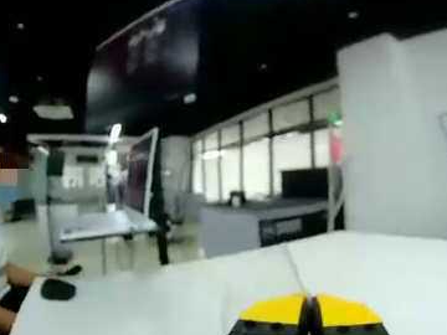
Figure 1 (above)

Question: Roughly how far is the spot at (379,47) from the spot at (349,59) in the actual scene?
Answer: 0.40 m

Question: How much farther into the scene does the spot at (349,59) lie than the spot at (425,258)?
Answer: 2.13 m

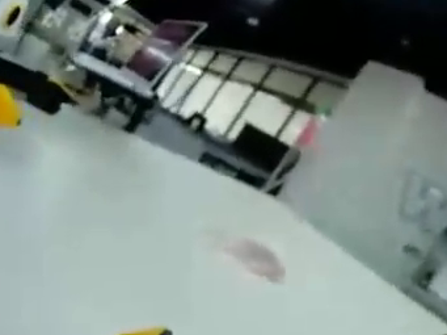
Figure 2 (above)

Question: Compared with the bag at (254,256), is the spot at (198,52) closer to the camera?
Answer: No

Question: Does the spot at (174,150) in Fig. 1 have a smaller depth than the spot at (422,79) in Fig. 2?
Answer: No

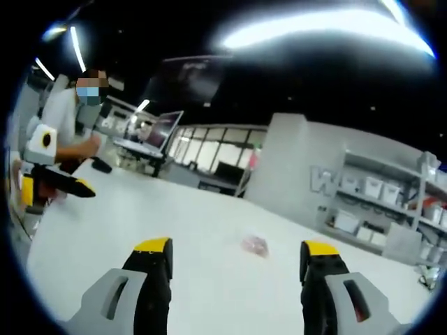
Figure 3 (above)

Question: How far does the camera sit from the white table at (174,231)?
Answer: 0.30 m

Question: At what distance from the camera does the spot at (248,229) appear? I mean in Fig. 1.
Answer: 2.31 m

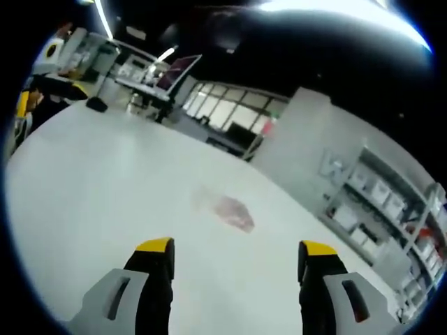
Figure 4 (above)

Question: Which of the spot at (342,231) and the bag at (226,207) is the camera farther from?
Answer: The spot at (342,231)

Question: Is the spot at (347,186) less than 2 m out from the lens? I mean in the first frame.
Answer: No

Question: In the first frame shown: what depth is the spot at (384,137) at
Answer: 2.32 m

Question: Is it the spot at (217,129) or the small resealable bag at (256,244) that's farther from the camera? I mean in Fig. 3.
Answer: The spot at (217,129)

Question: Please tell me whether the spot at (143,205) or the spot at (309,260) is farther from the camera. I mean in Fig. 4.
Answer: The spot at (143,205)

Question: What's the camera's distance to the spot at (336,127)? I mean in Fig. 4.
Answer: 2.13 m

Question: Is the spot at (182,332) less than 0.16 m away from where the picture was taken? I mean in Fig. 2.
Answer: No

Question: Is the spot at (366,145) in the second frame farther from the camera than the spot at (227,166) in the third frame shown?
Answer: No

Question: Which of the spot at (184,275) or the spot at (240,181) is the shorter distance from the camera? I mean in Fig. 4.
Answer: The spot at (184,275)

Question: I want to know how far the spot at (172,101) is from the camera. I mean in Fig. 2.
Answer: 6.06 m

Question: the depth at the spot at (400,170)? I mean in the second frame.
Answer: 2.37 m

